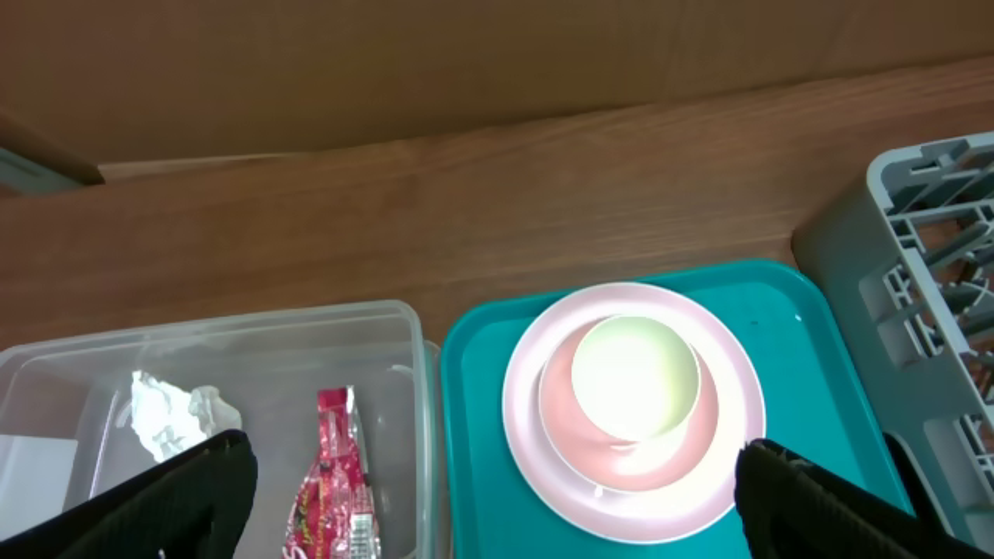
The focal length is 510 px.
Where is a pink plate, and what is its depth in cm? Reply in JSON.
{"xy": [660, 514], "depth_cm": 34.2}
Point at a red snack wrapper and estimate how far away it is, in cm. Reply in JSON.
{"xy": [333, 530], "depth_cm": 35.7}
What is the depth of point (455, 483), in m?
0.368
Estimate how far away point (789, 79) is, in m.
0.479
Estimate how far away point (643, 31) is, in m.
0.417
